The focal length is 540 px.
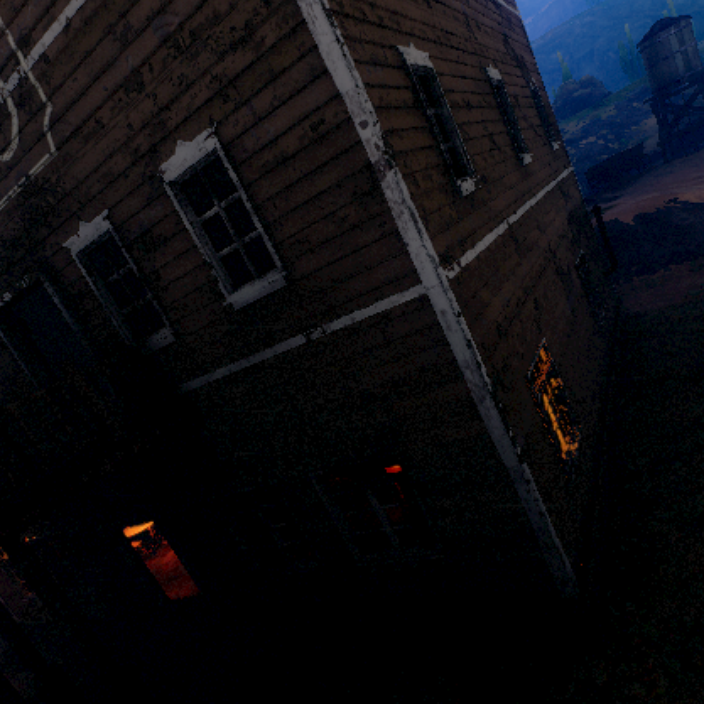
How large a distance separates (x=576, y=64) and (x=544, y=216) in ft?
243

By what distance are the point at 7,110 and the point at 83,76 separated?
1.39 metres

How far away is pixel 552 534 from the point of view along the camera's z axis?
5.82m

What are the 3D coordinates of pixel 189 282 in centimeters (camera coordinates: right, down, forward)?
(-192, -79, 675)

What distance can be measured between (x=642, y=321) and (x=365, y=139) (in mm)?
13897

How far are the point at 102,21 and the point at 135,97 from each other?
715mm

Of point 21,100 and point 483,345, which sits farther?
point 21,100

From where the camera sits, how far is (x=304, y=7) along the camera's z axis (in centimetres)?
497

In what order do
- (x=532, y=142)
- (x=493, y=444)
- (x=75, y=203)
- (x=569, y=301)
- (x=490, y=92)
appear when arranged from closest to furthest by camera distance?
(x=493, y=444) → (x=75, y=203) → (x=490, y=92) → (x=569, y=301) → (x=532, y=142)

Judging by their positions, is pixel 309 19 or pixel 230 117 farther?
pixel 230 117

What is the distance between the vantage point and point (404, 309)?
5.59m

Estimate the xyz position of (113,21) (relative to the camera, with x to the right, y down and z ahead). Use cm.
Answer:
(-234, -325, 589)

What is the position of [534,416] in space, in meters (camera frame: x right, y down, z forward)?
(2.28, 0.82, 6.50)

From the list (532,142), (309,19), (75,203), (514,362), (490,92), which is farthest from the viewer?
(532,142)

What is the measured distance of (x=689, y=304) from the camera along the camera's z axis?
616 inches

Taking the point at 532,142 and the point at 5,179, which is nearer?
the point at 5,179

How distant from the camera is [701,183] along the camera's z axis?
23002mm

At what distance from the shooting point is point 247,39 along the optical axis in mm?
5339

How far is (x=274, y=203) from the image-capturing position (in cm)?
583

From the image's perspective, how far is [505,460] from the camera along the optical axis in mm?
5667

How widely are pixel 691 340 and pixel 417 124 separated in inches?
418

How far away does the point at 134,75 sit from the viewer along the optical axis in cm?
603

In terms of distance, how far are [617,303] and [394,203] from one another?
1264cm
